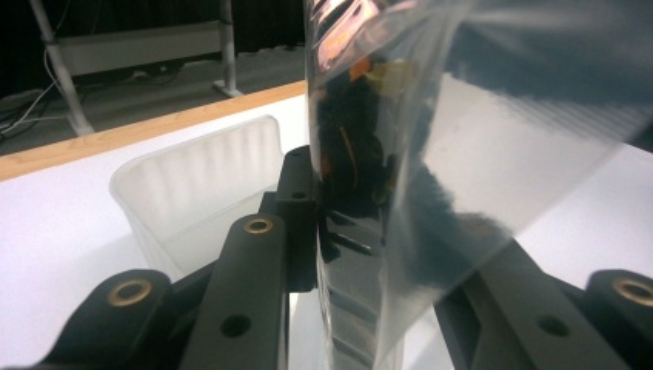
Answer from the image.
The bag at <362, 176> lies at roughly 3.4 in from the camera.
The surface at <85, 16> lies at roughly 62.7 in from the camera.
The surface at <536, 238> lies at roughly 12.3 in from the camera.
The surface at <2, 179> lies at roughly 11.9 in from the camera.
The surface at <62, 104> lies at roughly 66.1 in from the camera.
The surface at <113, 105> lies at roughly 67.8 in from the camera.
